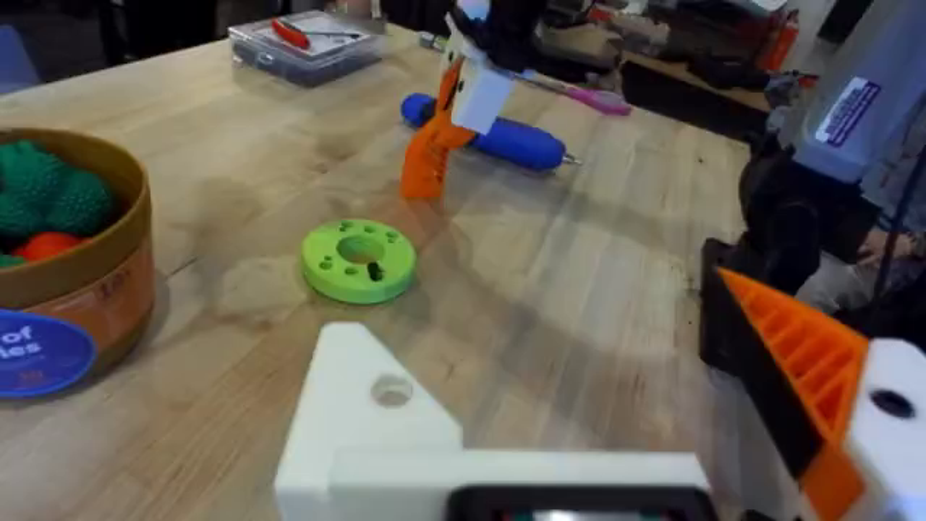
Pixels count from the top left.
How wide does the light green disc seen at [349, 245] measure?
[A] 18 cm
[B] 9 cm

[B]

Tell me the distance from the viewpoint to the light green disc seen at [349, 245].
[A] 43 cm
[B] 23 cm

[A]

